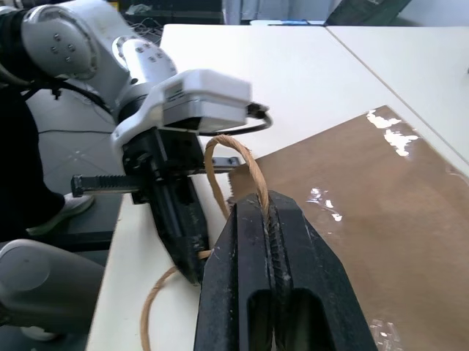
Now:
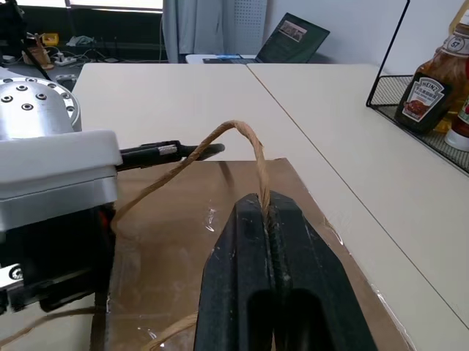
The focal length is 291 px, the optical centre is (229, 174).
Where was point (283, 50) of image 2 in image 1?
[357, 14]
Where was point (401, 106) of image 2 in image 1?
out of view
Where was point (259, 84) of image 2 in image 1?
[342, 46]
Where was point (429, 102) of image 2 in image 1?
out of view
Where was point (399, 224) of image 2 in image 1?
out of view
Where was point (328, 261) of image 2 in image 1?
on the gripper
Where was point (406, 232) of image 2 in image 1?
out of view
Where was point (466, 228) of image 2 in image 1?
out of view
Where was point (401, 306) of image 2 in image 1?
out of view
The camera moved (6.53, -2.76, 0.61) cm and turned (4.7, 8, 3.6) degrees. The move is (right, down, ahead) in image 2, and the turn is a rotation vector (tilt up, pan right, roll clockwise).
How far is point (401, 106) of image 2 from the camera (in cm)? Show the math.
Match in image 1: out of view, so can't triangulate
Estimated depth ≈ 52.3 cm
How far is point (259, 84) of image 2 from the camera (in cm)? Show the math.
Match in image 1: (342, 46)
Lens distortion: small
Without the rotation = (342, 46) rotated by (-4.7, -8, -3.6) degrees = (288, 73)
Shift in x = 288 − 259 = 29 px
Pixels from centre = 288 − 229 = 59 px
Depth = (focal length × move right − pixels from centre × move ahead) / shift = (291 × 6.53 − 59 × 0.61) / 29 = (1900.23 − 35.99) / 29 = 1864.24 / 29 = 64.3 cm
